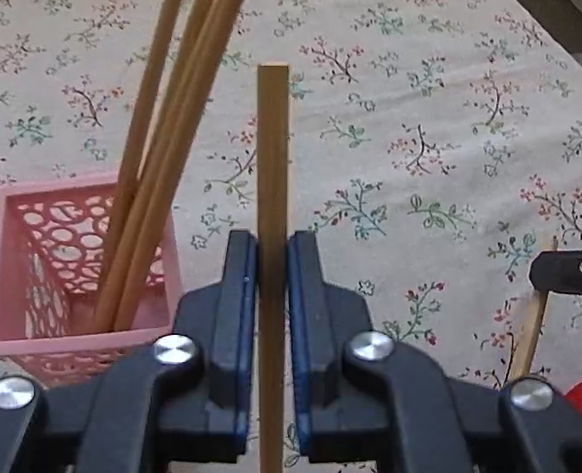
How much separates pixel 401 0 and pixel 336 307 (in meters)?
0.440

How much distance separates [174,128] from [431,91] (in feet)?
0.888

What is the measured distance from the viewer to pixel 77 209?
210mm

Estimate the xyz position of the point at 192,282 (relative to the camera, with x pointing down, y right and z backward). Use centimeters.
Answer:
(2.6, -5.3, -28.6)

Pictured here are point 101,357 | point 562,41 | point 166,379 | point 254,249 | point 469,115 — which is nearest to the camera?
point 166,379

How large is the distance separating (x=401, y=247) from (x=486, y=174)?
8.6 cm

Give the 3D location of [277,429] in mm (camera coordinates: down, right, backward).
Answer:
(46, -3, -118)

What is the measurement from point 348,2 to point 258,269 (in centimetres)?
40.5

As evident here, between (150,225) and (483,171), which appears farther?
(483,171)

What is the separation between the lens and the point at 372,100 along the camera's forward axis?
378mm

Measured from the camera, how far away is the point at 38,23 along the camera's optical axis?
41.2 cm

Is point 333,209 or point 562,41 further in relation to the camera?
point 562,41

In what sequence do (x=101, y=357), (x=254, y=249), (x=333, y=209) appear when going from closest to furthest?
(x=254, y=249) < (x=101, y=357) < (x=333, y=209)

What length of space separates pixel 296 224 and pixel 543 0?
40.33 inches

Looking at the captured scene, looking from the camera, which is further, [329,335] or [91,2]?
[91,2]

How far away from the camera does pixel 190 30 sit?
16.8cm

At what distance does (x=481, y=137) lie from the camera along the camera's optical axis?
0.359 m

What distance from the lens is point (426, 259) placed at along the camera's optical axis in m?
0.304

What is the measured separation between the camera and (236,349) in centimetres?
7.5

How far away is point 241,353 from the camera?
0.076 meters

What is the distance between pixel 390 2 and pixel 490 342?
0.326m

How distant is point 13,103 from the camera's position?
35.7 cm

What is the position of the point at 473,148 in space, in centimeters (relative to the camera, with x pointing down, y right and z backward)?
(-5.7, 12.8, -34.8)
